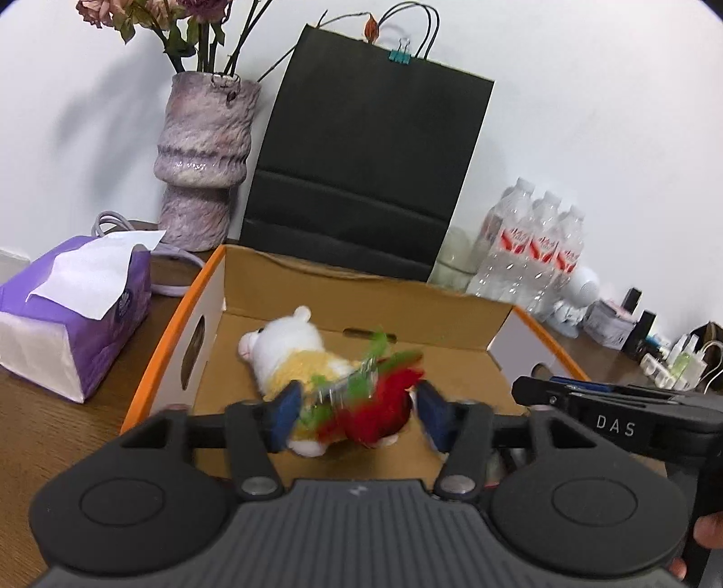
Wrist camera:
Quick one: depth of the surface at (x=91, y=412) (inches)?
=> 6.6 inches
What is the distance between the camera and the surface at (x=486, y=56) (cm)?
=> 40.8 centimetres
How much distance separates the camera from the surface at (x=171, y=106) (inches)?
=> 12.8 inches
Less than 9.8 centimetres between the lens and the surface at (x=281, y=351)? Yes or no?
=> no
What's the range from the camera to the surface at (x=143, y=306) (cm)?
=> 25.8 centimetres
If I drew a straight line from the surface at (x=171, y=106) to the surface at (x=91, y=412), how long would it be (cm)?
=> 36.4 centimetres
